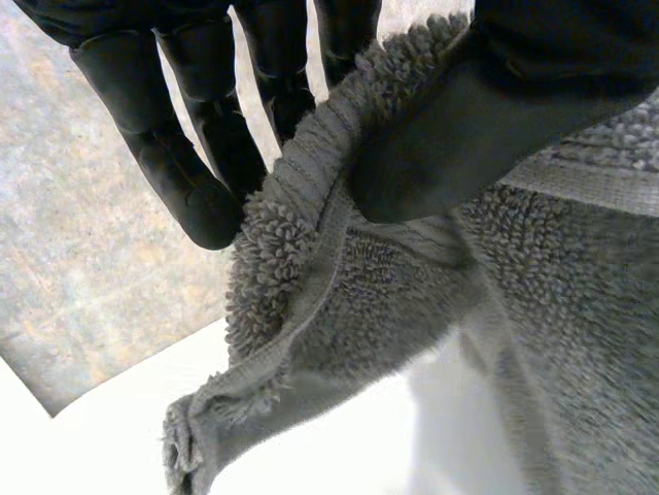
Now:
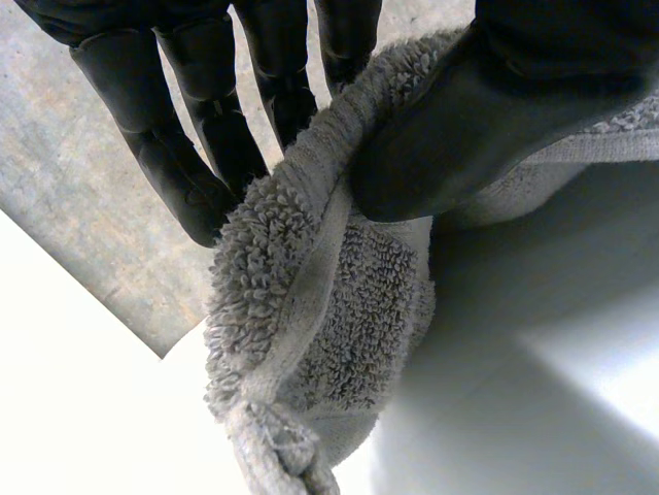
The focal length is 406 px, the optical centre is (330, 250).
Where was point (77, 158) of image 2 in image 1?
[4, 187]
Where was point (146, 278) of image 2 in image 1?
[54, 327]
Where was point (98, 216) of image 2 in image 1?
[13, 252]
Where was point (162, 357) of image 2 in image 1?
[53, 415]
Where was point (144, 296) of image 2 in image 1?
[48, 345]
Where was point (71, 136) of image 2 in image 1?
[2, 164]
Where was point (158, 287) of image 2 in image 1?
[66, 337]
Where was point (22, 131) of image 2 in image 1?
out of view
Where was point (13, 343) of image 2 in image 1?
out of view
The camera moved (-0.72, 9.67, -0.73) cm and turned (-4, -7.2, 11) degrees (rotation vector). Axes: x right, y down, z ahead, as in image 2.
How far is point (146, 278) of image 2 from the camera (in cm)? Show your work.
Same point in image 1: (54, 327)
Lens distortion: small
With the camera's turn undone = (54, 327) rotated by (4, 7.2, -11) degrees = (141, 336)
Parallax in y = 336 - 278 = 58 px
Pixels from centre = 336 - 250 = 86 px
Depth = (focal length * move down - pixels from centre * move ahead) / parallax = (406 * 9.67 - 86 * (-0.73)) / 58 = (3926.02 - (-62.78)) / 58 = 3988.8 / 58 = 68.8 cm
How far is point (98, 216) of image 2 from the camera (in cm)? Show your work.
Same point in image 1: (13, 252)
Lens distortion: small
With the camera's turn undone = (13, 252) rotated by (4, 7.2, -11) degrees = (92, 276)
Parallax in y = 276 - 216 = 60 px
Pixels from centre = 276 - 250 = 26 px
Depth = (focal length * move down - pixels from centre * move ahead) / parallax = (406 * 9.67 - 26 * (-0.73)) / 60 = (3926.02 - (-18.98)) / 60 = 3945 / 60 = 65.8 cm
